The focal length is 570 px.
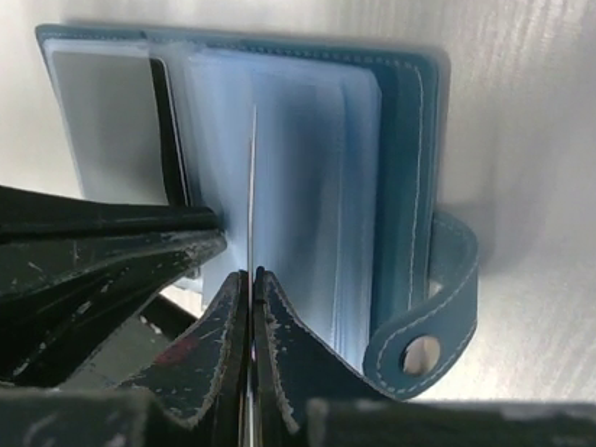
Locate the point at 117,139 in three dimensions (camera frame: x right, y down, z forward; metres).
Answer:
(-0.066, -0.031, 0.203)

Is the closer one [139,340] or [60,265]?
[60,265]

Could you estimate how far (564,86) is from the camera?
11.8 centimetres

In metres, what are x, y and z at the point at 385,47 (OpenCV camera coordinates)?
(0.021, -0.043, 0.138)

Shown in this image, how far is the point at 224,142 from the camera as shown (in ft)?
0.562

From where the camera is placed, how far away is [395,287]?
0.154 metres

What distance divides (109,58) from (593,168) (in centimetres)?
14.8

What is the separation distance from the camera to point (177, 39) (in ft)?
0.573

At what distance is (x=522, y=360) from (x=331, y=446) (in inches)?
5.34

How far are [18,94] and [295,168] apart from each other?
17.0cm

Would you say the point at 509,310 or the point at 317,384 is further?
the point at 509,310

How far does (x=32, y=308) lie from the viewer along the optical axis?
0.164 meters

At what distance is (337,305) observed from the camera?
17.0 cm

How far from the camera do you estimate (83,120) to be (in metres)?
0.210

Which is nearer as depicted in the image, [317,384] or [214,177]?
[317,384]

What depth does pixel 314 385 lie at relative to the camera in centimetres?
7.9

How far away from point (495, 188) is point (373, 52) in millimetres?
44

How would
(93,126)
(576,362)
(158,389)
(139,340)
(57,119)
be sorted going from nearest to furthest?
(158,389), (576,362), (93,126), (57,119), (139,340)

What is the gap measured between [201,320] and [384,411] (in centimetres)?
7.7

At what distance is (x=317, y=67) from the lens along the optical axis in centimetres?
14.2

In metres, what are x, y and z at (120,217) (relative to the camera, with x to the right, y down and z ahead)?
(-0.054, -0.002, 0.171)

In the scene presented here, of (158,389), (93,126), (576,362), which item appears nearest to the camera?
(158,389)

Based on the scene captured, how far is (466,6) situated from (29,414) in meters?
0.119
